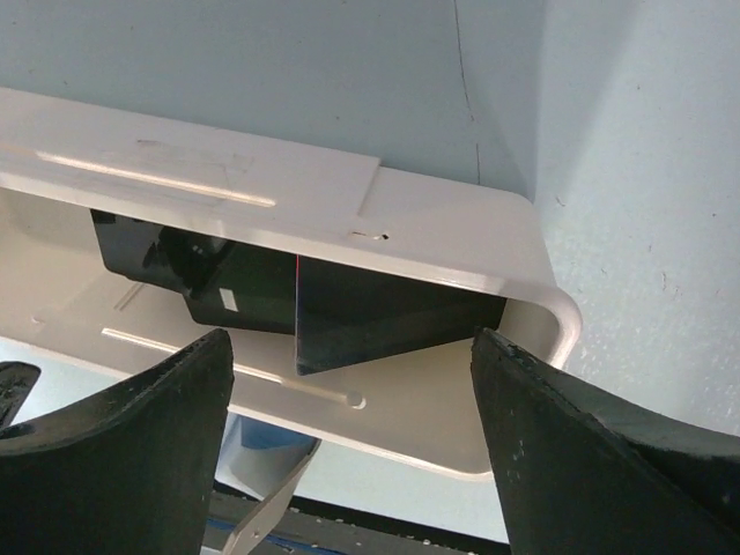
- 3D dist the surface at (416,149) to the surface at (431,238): 0.050 m
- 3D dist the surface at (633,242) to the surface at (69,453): 0.180 m
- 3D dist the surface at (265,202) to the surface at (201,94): 0.066 m
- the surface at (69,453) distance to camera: 0.062 m
